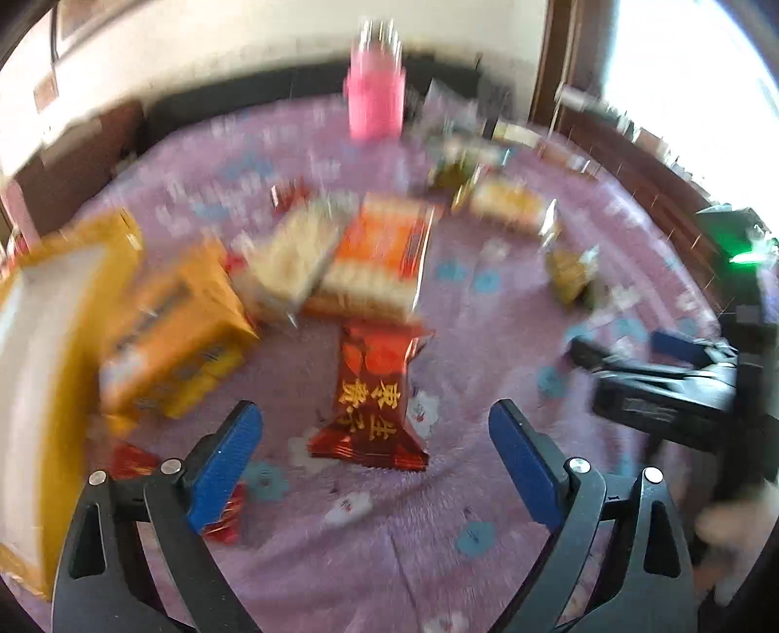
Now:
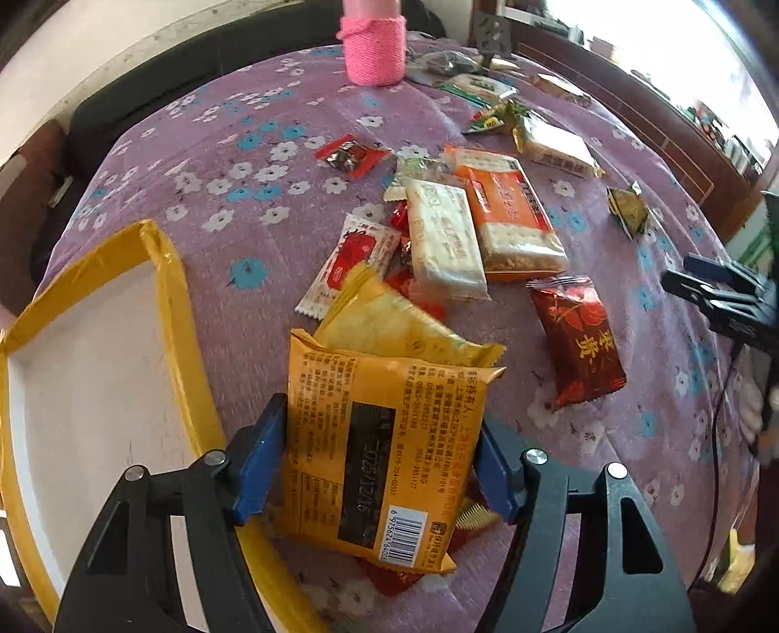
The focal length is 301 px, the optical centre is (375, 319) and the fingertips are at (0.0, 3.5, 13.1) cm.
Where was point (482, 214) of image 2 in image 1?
[341, 251]
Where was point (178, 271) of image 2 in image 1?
[132, 255]
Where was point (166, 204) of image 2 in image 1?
[158, 203]
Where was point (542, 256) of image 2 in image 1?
[382, 298]
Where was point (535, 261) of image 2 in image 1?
[373, 302]
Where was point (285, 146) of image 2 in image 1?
[251, 177]
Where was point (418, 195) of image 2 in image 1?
[287, 224]
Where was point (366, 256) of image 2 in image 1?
[233, 270]
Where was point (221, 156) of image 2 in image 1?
[206, 175]
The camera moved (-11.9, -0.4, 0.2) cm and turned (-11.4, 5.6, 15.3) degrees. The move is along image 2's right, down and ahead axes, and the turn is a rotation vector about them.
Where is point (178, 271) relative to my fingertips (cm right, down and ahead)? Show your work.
Match in image 1: (132, 255)
Lens distortion: too large to triangulate
Estimated depth: about 16.2 cm
Right of the camera: about -12.6 cm
Down from the camera: about -3.1 cm
From the fingertips = (right, down, depth) - fingertips = (-12.6, -3.1, 16.2) - (0.0, 3.5, 13.1) = (-12.6, -6.6, 3.1) cm
Between the fingers? no
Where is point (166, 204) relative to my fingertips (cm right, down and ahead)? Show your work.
Match in image 1: (158, 203)
Lens distortion: too large to triangulate
Estimated depth: about 20.5 cm
Right of the camera: about -18.5 cm
Down from the camera: about -10.2 cm
From the fingertips = (right, down, depth) - fingertips = (-18.5, -10.2, 20.5) - (0.0, 3.5, 13.1) = (-18.5, -13.7, 7.4) cm
Between the fingers? no
